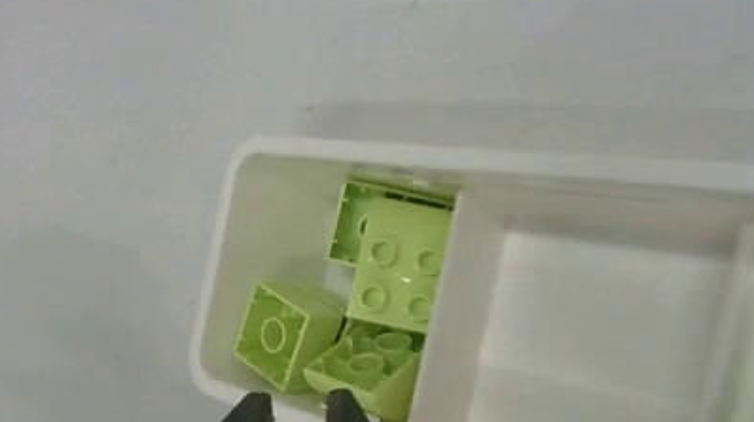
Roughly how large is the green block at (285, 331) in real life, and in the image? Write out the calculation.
Actual size ~ 3.9 cm
Edge pixels: (264, 375), (309, 284)
Size in pixels = sqrt((309 - 264)**2 + (375 - 284)**2) = 102 px
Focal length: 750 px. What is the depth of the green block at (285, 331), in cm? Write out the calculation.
Distance = focal length * actual size / size in pixels = 750 * 3.9 / 102 = 28.7 cm
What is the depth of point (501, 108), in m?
0.28
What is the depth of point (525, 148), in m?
0.28
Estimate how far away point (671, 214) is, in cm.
21.0
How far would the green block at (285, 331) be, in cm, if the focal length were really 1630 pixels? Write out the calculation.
Distance = focal length * actual size / size in pixels = 1630 * 3.9 / 102 = 62.3 cm
